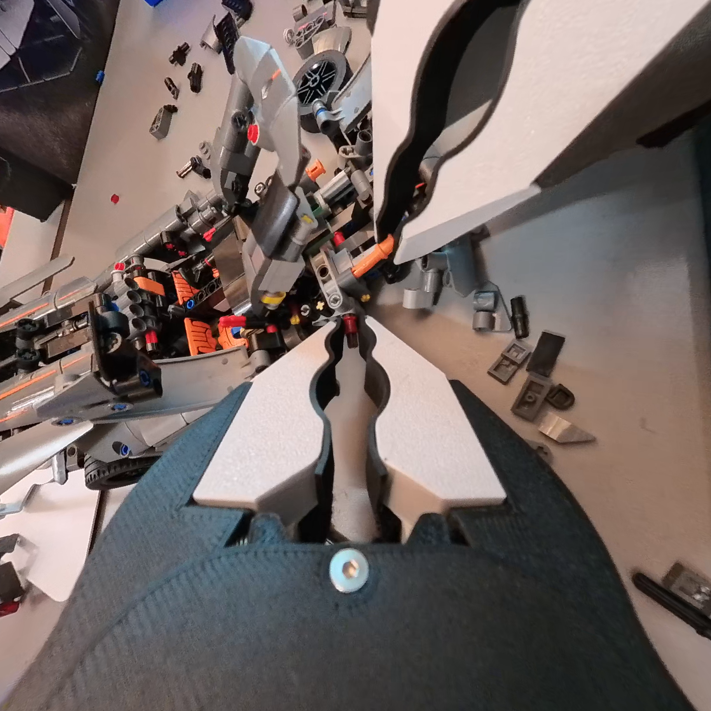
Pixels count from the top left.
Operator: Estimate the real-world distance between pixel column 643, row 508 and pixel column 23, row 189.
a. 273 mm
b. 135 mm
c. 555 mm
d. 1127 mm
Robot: c
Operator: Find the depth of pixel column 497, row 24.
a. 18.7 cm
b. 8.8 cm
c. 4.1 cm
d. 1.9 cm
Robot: b
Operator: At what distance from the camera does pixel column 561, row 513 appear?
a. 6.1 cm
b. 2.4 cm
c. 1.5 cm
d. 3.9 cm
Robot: a
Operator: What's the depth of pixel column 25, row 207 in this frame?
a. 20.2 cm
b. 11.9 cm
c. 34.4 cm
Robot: c
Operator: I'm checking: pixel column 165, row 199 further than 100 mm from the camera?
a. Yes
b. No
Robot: a
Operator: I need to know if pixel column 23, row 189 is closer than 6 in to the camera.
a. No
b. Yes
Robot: a
